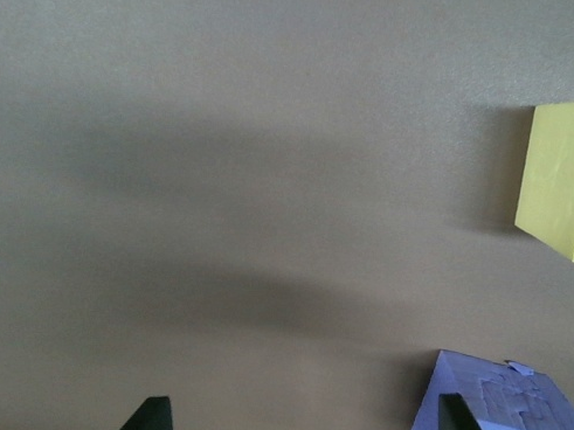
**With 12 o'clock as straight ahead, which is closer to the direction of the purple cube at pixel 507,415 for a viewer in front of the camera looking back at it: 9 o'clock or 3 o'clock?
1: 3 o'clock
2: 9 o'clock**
2

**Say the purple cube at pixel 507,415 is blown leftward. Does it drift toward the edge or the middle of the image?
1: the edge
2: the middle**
2

